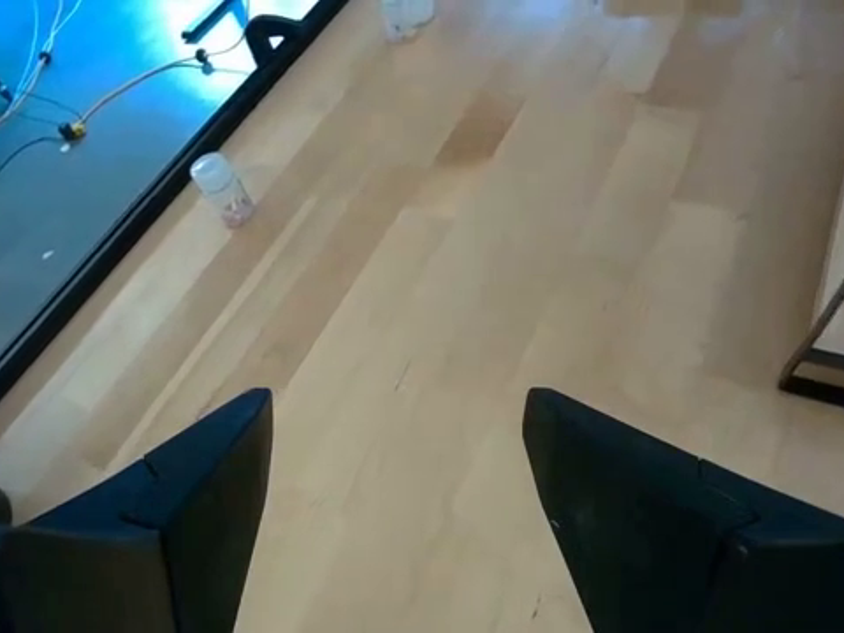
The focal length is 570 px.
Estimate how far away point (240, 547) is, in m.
0.087
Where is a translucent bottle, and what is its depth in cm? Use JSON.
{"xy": [217, 178], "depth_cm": 48.9}
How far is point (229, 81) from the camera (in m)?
2.642
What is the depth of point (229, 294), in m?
0.481
